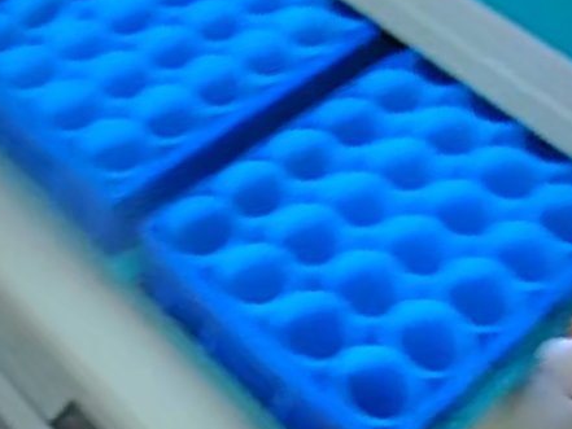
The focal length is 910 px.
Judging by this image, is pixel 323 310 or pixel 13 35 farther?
pixel 13 35

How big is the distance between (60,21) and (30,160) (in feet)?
0.485

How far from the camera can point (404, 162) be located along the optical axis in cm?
86.2

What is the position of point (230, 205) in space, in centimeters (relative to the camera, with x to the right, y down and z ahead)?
(-5.0, -0.8, 80.4)

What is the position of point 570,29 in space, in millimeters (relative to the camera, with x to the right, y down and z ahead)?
(234, -155, 849)

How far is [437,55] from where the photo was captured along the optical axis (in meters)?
0.949

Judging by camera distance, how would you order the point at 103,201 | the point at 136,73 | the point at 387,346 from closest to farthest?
the point at 387,346 → the point at 103,201 → the point at 136,73

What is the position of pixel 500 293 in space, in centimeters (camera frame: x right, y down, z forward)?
(17.0, 6.6, 78.8)

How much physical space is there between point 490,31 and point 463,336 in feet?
0.992

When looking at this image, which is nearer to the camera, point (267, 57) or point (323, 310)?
point (323, 310)

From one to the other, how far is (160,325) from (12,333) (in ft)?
1.137

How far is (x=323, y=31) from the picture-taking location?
0.975m

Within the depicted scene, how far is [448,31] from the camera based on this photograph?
931 mm

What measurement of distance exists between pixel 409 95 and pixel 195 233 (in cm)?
28.3

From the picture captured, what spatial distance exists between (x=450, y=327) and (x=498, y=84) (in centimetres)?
27.3

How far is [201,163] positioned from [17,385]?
519 millimetres

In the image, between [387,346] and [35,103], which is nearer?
[387,346]

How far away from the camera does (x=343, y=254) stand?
0.778 m

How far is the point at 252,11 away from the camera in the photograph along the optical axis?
994mm

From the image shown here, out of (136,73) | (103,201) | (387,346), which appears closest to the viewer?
(387,346)

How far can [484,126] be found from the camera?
922mm

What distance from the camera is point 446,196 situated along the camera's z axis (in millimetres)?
842

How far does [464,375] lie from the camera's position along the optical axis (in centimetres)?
74.6
